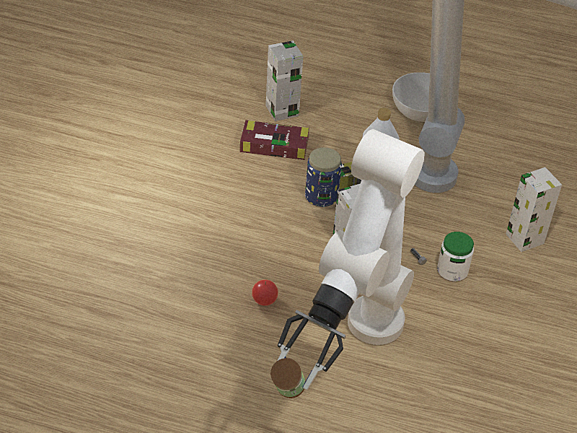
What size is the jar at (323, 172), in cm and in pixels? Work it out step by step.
True size ≈ 15.1 cm
Edge pixels: (321, 206), (326, 147)
Size in the image = √((326 − 321)² + (206 − 147)²) = 59 px
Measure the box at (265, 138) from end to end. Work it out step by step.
True size ≈ 17.5 cm
Edge pixels: (241, 135), (306, 144)
Size in the image = √((306 − 241)² + (144 − 135)²) = 66 px
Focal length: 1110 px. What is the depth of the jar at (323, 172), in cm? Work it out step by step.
Depth = focal length × true size ÷ size in the image = 1110 × 15.1 ÷ 59 = 284.1 cm
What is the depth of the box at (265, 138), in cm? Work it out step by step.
Depth = focal length × true size ÷ size in the image = 1110 × 17.5 ÷ 66 = 294.3 cm
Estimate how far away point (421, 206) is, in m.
2.86
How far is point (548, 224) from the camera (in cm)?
273.0
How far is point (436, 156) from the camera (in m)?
2.82
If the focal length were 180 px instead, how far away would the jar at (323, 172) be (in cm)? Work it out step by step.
Depth = focal length × true size ÷ size in the image = 180 × 15.1 ÷ 59 = 46.1 cm
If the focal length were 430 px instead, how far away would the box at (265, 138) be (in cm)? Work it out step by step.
Depth = focal length × true size ÷ size in the image = 430 × 17.5 ÷ 66 = 114.0 cm
